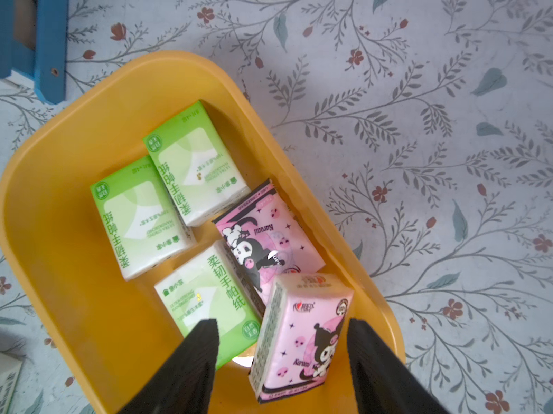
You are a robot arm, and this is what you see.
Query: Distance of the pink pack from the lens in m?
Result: 0.136 meters
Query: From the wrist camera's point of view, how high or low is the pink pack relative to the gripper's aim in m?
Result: 0.038 meters down
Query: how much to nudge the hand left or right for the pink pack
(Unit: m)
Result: 0.008 meters right
